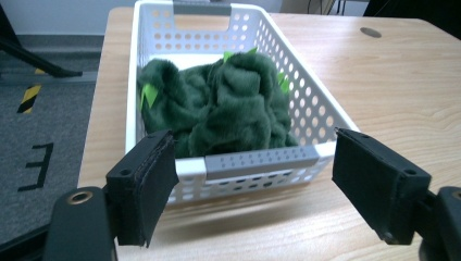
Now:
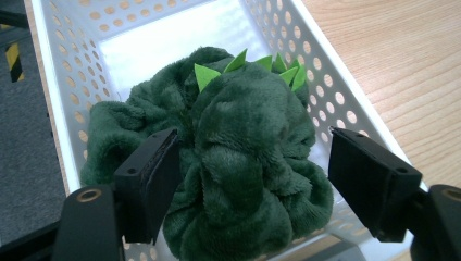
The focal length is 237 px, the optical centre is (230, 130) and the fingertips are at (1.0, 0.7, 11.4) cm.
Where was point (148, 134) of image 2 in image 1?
[173, 97]
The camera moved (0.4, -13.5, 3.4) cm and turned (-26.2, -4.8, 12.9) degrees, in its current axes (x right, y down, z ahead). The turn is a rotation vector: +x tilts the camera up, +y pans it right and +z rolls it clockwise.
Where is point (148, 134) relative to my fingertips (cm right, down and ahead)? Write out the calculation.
Match in image 1: (173, 97)
Lens distortion: small
With the camera's turn undone = (173, 97) rotated by (26.2, 4.8, -12.9) degrees = (165, -12)
Disparity in y = -12 - 134 = -146 px
Pixels from centre = -12 - 130 = -142 px
Depth = (focal length * move down - pixels from centre * move ahead) / disparity = (237 * (-13.5) - (-142) * 3.4) / (-146) = (-3199.5 - (-482.8)) / (-146) = -2716.7 / (-146) = 18.6 cm
Right of the camera = (x - centre x) * depth / focal length = (148 - 230) * 18.6 / 237 = -6.4 cm
Down from the camera = (y - centre y) * depth / focal length = (134 - 130) * 18.6 / 237 = 0.3 cm
From the fingertips = (right, down, depth) - fingertips = (-6.4, 0.3, 18.6) - (1.0, 0.7, 11.4) = (-7.4, -0.4, 7.2) cm
Between the fingers? no
